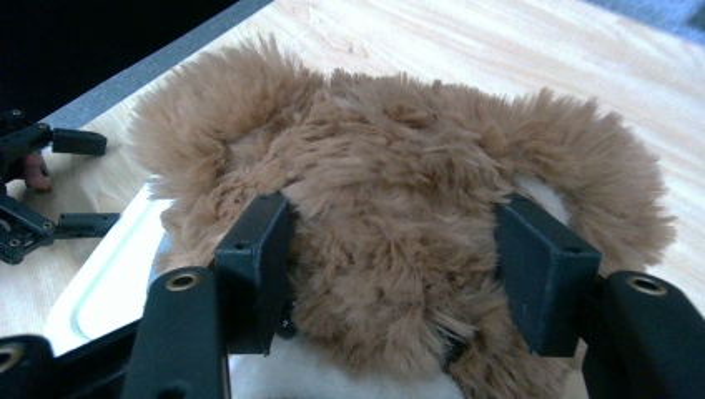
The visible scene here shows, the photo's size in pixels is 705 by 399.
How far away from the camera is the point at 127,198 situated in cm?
32.7

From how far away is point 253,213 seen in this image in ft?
0.29

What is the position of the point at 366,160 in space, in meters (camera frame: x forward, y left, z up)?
(0.096, -0.004, 0.011)

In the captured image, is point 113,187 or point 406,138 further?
point 113,187

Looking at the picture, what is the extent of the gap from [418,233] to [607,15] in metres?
0.39

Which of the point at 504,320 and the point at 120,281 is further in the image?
the point at 120,281

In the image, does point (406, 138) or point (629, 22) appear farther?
point (629, 22)

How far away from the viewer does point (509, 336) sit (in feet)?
0.31

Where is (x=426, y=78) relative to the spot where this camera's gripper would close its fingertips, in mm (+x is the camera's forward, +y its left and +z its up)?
(229, -62, 123)

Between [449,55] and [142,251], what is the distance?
12.98 inches

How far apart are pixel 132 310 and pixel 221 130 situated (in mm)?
225

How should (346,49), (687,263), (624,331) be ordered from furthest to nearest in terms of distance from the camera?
(346,49) → (687,263) → (624,331)

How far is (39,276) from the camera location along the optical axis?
11.66 inches

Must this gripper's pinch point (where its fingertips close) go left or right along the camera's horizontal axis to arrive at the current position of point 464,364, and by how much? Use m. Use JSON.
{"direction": "right", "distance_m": 0.021}

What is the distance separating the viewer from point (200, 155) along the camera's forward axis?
0.373 ft

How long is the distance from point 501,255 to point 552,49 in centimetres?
32.7

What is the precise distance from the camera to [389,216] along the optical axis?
0.09 m

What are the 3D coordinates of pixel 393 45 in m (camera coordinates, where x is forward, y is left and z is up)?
(0.368, -0.043, 0.158)

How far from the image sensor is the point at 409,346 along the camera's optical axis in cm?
9.2

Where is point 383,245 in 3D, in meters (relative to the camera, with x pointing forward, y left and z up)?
(0.093, -0.008, -0.011)

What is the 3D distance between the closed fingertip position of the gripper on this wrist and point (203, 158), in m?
0.06

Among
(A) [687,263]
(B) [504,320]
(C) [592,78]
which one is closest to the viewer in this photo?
(B) [504,320]

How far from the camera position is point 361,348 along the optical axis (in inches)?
3.66

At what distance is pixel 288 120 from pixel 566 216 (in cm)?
8.9

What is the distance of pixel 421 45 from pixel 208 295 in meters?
0.36

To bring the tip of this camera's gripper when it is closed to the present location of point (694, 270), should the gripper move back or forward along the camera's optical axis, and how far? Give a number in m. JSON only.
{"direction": "forward", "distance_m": 0.121}

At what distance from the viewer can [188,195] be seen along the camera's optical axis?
0.362ft
